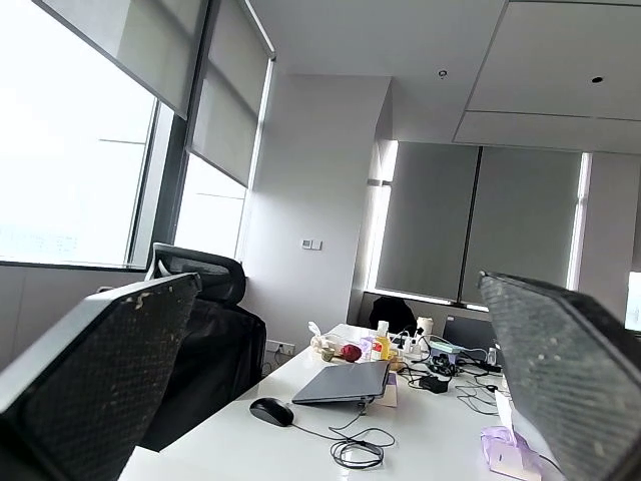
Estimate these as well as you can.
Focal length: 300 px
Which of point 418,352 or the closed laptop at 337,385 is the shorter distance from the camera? The closed laptop at 337,385, by the look of it.
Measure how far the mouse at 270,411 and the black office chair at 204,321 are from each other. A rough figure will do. My estimate is 270 mm.
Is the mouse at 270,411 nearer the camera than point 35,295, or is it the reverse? Going with the mouse at 270,411.
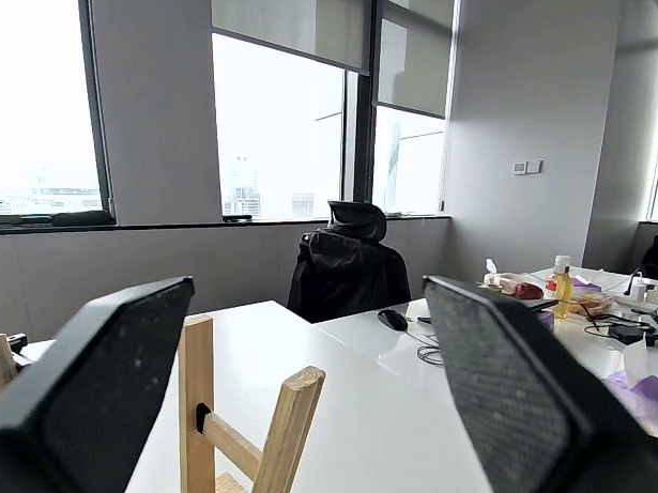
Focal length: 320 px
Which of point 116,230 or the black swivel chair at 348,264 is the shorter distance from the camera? The black swivel chair at 348,264, by the look of it.
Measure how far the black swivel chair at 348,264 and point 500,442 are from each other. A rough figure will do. My estimate is 1025 mm.
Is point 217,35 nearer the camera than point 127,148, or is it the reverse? Going with point 127,148.
